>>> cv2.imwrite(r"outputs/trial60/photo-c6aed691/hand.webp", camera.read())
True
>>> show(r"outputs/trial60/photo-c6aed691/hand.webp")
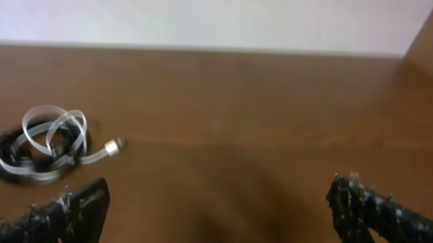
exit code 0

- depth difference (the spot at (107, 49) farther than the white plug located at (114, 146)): 25 centimetres
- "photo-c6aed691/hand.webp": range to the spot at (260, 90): 44 centimetres
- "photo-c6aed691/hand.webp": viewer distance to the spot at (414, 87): 48 centimetres
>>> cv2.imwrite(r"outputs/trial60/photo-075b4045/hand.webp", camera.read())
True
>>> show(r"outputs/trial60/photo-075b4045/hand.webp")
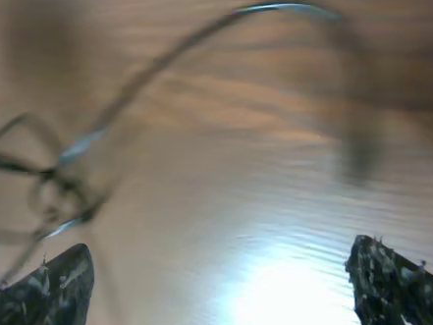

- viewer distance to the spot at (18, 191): 32 centimetres
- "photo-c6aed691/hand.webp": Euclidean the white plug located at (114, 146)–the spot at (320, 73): 46 centimetres
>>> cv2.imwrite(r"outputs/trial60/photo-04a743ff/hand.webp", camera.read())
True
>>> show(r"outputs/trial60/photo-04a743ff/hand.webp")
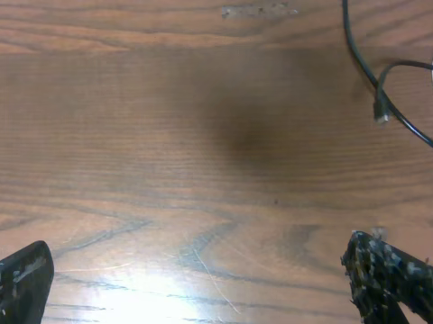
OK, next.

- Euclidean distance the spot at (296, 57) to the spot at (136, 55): 17 centimetres
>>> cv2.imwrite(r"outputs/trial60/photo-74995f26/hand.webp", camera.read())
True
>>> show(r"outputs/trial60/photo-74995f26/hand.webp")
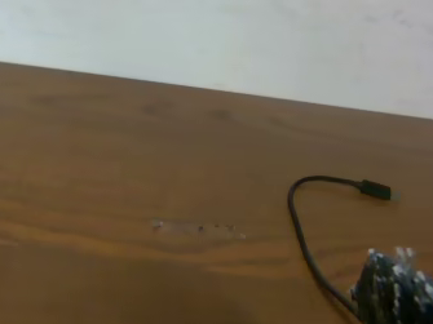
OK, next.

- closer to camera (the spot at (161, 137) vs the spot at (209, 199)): the spot at (209, 199)
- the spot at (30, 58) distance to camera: 56 centimetres
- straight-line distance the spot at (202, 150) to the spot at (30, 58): 30 centimetres
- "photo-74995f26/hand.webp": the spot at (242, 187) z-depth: 43 centimetres
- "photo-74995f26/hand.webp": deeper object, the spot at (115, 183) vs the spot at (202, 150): the spot at (202, 150)
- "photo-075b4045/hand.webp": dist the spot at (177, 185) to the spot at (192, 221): 3 centimetres
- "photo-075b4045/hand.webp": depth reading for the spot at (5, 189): 34 centimetres
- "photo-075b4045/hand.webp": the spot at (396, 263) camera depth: 8 centimetres
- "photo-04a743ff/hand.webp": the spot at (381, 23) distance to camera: 32 centimetres
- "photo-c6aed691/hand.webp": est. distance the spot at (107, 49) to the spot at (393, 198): 63 centimetres
